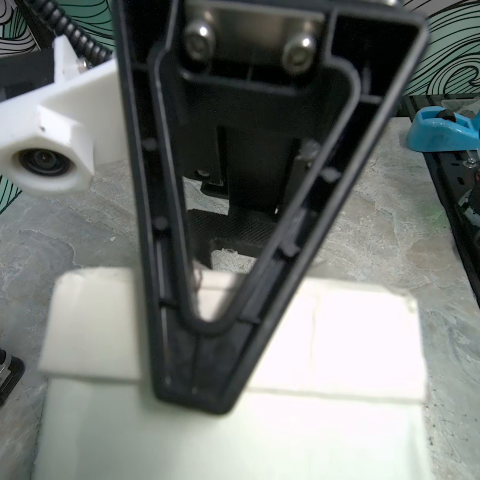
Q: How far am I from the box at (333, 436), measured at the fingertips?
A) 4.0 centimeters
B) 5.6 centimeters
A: B)
